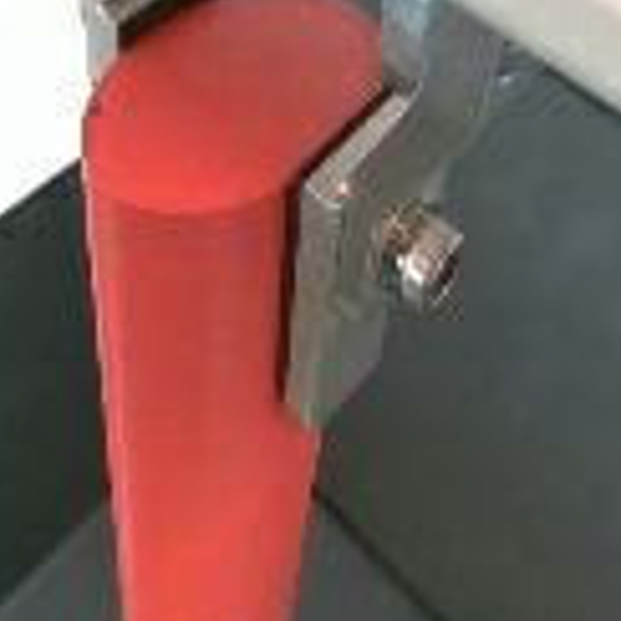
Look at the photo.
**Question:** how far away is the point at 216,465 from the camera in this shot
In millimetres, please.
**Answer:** 142 mm

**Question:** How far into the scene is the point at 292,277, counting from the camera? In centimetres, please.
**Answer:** 12.6 cm

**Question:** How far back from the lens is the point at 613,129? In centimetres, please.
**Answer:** 41.5 cm

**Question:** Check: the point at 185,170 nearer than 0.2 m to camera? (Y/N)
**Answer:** Y

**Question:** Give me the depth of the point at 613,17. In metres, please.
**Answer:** 0.075 m

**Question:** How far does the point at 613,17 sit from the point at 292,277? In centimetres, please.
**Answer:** 6.0 cm

